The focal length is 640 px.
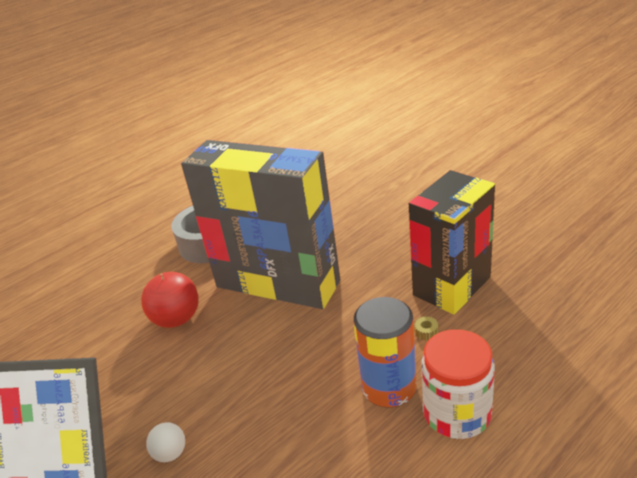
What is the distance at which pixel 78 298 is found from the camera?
3.242ft

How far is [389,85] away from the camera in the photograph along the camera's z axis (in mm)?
1485

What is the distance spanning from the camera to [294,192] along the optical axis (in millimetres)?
788

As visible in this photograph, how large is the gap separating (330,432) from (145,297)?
32.2cm

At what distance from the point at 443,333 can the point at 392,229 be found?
0.358 meters

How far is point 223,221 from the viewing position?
87.3 cm

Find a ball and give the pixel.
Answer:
(166, 442)

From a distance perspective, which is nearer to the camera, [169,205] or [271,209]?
[271,209]

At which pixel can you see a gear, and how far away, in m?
(424, 325), 0.841 m

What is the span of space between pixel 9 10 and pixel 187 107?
4.749 feet

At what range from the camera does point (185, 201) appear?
117.9cm

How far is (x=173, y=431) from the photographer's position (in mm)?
713

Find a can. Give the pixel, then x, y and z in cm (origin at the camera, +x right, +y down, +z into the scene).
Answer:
[386, 350], at (7.4, 12.1, 68.8)

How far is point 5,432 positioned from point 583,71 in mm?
1324

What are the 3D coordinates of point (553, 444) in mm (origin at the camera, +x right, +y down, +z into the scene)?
(253, 221, 684)

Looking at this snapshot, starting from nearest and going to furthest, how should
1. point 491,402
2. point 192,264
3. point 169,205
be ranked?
point 491,402 < point 192,264 < point 169,205

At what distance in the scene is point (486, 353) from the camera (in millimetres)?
665

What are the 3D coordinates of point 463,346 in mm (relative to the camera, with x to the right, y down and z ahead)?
(155, 115, 676)

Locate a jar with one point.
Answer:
[458, 383]

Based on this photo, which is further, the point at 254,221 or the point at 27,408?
the point at 254,221

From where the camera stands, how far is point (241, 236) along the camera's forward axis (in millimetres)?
875
